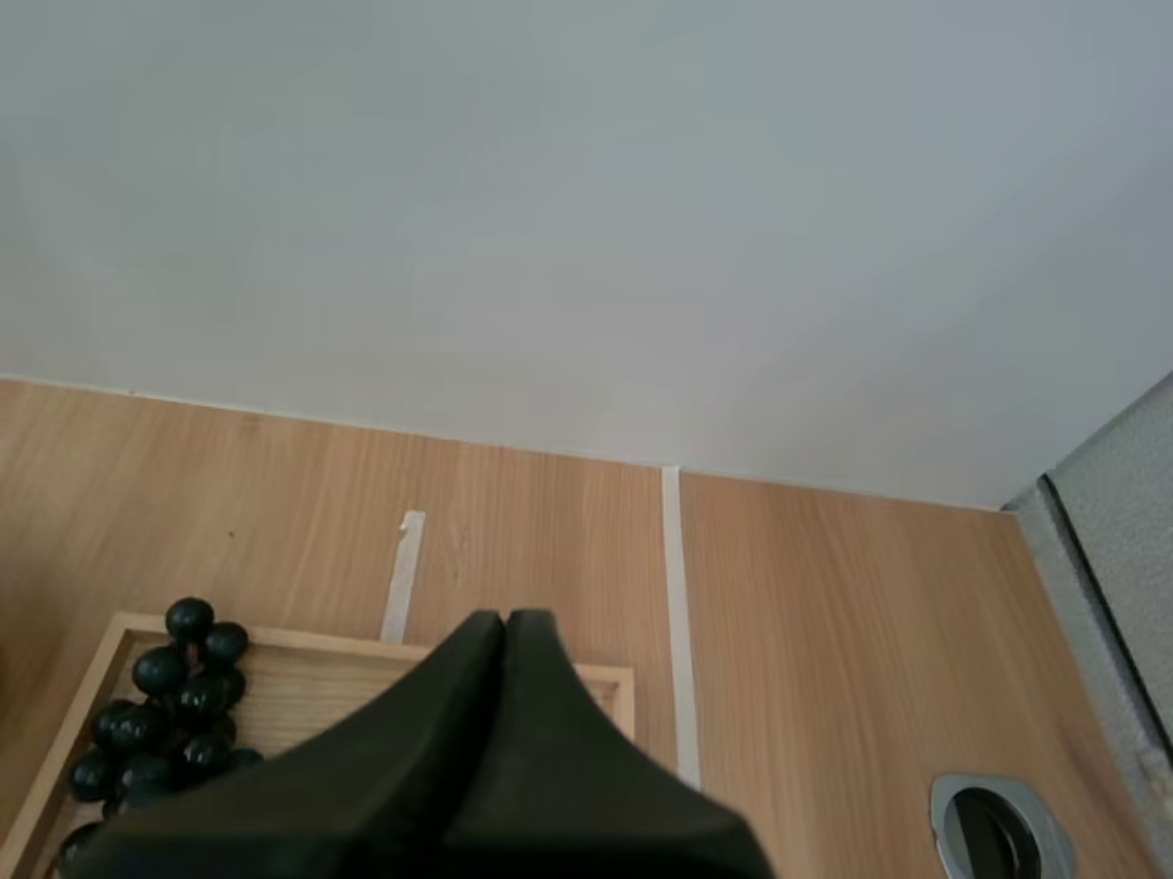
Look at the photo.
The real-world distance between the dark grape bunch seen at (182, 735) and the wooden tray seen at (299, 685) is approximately 6 cm.
